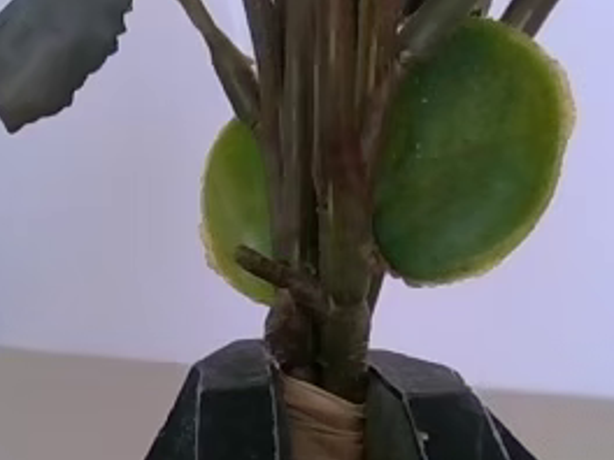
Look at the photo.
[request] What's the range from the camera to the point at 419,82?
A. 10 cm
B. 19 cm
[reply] A.
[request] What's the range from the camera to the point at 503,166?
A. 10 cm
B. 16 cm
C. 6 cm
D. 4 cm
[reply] A.
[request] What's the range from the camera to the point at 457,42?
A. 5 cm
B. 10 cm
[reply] B.
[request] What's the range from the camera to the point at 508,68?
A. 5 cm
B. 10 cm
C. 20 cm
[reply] B.
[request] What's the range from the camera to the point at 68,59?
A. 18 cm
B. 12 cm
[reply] B.
